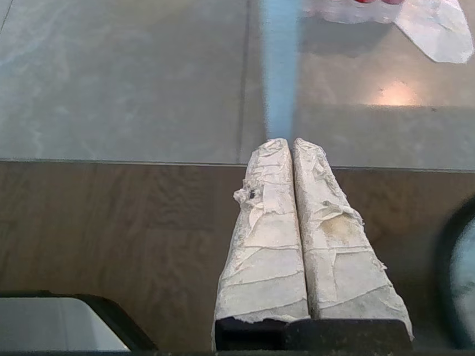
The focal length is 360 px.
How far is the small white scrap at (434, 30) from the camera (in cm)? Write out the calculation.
True size ≈ 16.2 cm
Edge pixels: (401, 30), (469, 30)
Apparent size = 469 - 401 = 68 px
Distance = focal length · true size / apparent size = 360 · 16.2 / 68 = 85.8 cm
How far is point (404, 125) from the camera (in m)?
0.74
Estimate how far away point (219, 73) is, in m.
0.80
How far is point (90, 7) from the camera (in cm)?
88.2
